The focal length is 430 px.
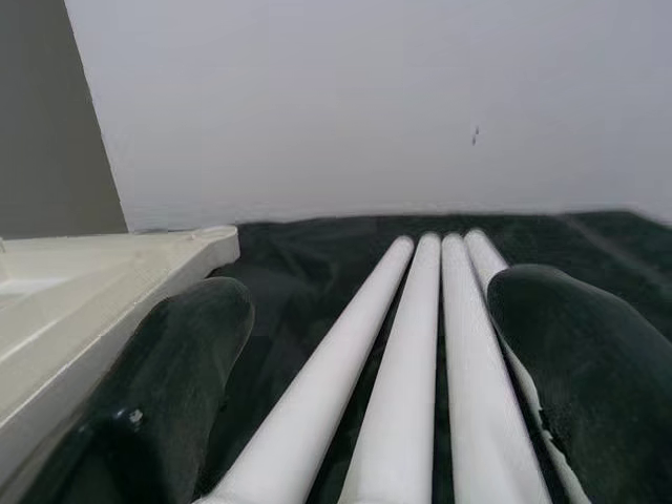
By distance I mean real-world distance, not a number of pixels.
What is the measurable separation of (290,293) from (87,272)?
27.7cm

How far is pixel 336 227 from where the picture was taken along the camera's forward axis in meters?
0.588

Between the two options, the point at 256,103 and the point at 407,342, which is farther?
the point at 256,103

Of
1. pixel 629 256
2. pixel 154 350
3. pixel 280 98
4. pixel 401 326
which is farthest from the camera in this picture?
pixel 280 98

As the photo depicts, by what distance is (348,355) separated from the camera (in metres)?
0.262

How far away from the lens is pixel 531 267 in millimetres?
91

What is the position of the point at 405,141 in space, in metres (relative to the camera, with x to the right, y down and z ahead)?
(0.101, -0.146, 0.591)

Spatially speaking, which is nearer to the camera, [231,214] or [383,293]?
[383,293]

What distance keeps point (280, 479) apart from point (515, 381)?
0.437 ft

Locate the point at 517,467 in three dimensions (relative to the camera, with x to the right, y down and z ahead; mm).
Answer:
(70, 85, 159)

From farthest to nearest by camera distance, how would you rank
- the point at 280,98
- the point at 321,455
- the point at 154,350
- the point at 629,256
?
the point at 280,98 > the point at 629,256 > the point at 321,455 > the point at 154,350

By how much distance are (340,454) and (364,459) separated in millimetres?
39

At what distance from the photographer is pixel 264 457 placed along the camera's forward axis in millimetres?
178

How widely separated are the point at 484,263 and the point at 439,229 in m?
0.168

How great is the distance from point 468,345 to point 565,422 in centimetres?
18.5

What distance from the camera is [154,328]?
0.070 meters

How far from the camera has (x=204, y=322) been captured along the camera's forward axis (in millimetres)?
76

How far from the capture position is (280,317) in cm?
35.1

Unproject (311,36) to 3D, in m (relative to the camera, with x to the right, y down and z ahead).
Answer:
(-0.029, -0.276, 0.557)

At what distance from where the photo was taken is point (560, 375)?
75 millimetres

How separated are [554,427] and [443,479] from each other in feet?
0.408

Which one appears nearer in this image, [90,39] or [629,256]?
[629,256]

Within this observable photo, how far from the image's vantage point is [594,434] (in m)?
0.067
